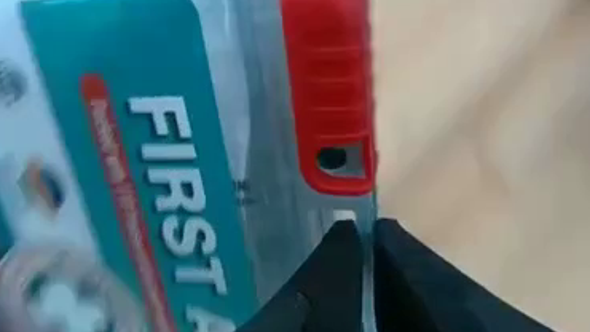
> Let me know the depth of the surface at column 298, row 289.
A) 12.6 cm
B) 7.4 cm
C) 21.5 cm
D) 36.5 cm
B) 7.4 cm
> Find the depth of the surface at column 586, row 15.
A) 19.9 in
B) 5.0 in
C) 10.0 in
A) 19.9 in
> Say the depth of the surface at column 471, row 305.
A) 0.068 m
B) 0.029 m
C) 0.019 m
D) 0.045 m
A) 0.068 m
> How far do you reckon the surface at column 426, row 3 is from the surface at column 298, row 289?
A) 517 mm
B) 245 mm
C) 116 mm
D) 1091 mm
A) 517 mm
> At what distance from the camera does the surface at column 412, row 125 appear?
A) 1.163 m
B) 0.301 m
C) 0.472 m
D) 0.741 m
C) 0.472 m
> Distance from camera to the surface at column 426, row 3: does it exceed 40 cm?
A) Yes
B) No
A) Yes
